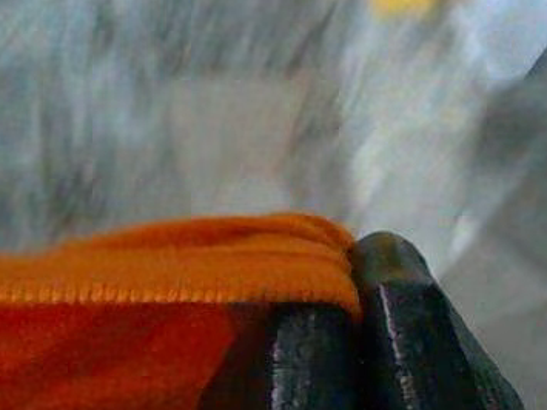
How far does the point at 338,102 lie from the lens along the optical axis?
1.02 meters

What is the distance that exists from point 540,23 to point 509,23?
0.133 ft

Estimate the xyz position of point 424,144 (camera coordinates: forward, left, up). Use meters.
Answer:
(0.909, -0.220, 0.087)

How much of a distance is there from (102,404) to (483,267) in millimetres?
771

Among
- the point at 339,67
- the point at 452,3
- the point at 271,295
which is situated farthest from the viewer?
the point at 339,67

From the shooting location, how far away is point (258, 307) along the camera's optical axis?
68 mm

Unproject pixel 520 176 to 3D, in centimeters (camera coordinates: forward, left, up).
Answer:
(83.6, -33.2, 3.8)

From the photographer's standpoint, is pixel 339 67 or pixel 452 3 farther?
pixel 339 67

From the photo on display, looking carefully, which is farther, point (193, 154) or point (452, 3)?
point (193, 154)

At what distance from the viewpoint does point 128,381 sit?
0.09 m

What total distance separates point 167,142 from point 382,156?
16.60 inches

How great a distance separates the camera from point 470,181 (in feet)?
2.81

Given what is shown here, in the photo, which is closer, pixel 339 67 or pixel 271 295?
pixel 271 295

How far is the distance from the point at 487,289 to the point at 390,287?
2.520 feet

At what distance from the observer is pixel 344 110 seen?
1004 mm

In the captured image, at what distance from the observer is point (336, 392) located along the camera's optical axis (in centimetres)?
6.0

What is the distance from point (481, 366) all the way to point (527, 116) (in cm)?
88.0

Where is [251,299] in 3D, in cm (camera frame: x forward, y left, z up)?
(6.9, 0.2, -1.1)

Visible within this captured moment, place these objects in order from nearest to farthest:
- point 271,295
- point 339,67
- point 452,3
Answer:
point 271,295, point 452,3, point 339,67

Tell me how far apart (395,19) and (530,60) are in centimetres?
25.3

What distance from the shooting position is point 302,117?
1.03 m

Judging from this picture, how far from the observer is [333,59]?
1.07 m

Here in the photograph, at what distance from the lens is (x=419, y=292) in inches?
2.74
